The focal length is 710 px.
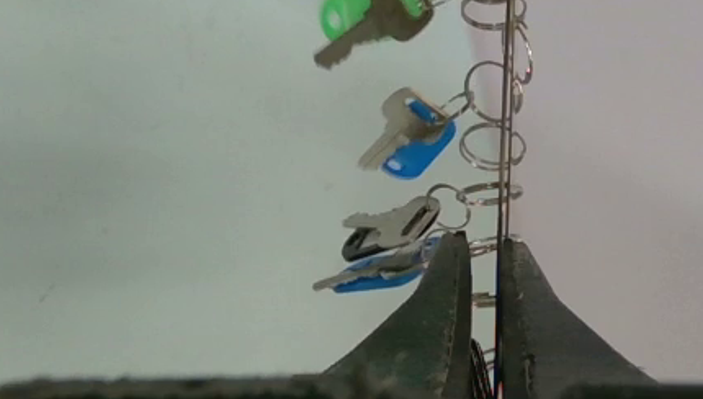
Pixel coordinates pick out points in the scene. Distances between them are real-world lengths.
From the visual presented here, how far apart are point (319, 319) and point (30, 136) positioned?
23.7cm

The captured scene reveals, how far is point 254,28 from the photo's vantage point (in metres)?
0.58

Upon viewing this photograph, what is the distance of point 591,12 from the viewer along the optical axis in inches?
28.82

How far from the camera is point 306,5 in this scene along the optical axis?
2.072 ft

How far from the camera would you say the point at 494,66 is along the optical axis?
0.84m

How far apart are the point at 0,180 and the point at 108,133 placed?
71 millimetres

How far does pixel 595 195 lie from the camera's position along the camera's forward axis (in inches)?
28.66

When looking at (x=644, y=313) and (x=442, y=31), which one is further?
(x=442, y=31)

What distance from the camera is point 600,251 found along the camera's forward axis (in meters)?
0.72

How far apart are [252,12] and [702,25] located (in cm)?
43.2

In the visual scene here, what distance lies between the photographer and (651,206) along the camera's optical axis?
686 millimetres

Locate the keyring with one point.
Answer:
[484,25]

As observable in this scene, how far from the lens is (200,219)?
507 millimetres

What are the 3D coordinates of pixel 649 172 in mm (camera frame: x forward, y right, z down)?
(686, 308, -27)

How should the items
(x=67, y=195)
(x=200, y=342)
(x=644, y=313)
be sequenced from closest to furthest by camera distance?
(x=67, y=195)
(x=200, y=342)
(x=644, y=313)

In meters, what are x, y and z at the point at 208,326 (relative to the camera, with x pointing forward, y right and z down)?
(0.493, -0.090, 0.083)

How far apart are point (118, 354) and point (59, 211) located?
89 mm

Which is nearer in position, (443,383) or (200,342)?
(443,383)
